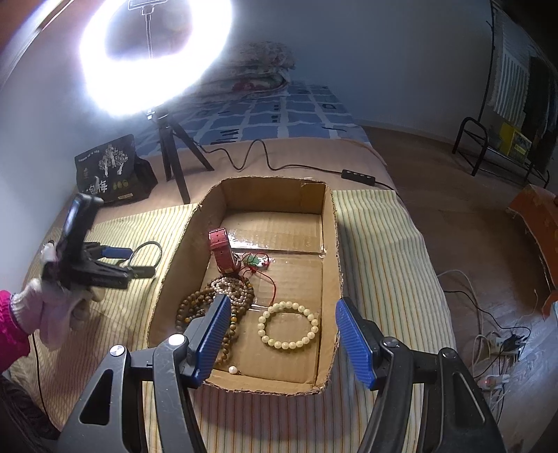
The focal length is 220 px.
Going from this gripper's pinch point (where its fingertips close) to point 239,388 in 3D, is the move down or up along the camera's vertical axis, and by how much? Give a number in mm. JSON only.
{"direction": "down", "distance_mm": 82}

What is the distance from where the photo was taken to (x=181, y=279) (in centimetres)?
23.0

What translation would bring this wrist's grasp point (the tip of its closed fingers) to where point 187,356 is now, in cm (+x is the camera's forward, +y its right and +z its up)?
(-6.0, -3.8, -0.9)

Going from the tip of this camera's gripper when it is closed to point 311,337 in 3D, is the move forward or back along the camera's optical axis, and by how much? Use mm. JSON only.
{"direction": "forward", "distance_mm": 79}

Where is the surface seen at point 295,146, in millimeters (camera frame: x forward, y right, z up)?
(500, 37, 239)

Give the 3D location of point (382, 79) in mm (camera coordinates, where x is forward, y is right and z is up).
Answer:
(1109, 748, 1194)

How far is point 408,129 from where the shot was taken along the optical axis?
1386 mm

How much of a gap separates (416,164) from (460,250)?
2.163 feet

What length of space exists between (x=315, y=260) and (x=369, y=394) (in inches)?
7.23

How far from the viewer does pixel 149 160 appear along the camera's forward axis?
549 mm

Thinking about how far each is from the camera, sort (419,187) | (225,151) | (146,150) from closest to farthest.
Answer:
(225,151), (146,150), (419,187)

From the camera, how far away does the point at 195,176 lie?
44.5cm

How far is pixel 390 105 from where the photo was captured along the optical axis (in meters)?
1.264

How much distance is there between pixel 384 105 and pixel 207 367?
6.028ft

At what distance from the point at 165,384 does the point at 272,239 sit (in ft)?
0.841

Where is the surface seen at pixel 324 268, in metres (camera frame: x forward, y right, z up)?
(0.259, 0.054, -0.033)

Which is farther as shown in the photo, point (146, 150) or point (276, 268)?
point (146, 150)

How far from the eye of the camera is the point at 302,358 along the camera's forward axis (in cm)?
20.1

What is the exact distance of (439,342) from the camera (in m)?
0.198

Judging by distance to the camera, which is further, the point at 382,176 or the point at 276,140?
the point at 276,140

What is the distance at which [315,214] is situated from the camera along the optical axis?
1.084 ft

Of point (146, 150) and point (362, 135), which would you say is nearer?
point (362, 135)

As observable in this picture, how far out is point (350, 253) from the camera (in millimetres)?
285

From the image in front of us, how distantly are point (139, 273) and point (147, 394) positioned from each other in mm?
162

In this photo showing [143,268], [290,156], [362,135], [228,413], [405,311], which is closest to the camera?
[228,413]

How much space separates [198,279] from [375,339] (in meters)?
0.236

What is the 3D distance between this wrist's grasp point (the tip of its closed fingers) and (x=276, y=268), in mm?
146
